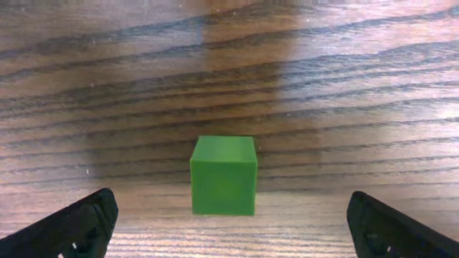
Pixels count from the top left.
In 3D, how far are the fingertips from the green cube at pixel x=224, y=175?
16 millimeters
